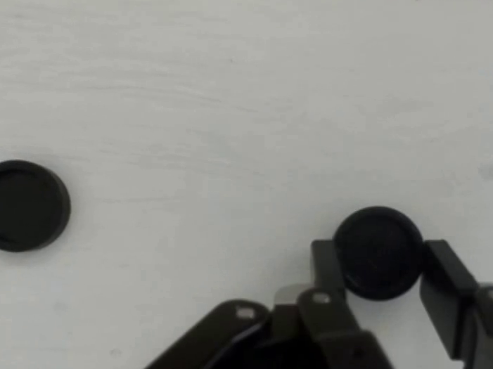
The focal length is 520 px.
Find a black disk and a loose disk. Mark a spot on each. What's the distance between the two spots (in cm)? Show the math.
Black disk: at (379, 249), depth: about 17.4 cm
Loose disk: at (19, 206), depth: about 17.7 cm
Gap across the image: about 12.4 cm
Depth gap = 17.7 - 17.4 = 0.3 cm
Total distance = sqrt(gap across the image^2 + depth gap^2) = sqrt(12.4^2 + 0.3^2) = 12.4 cm
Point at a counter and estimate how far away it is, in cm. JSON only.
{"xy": [188, 131], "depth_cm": 18.5}
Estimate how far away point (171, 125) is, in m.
0.185
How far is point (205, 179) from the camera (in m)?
0.185
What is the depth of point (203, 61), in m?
0.185
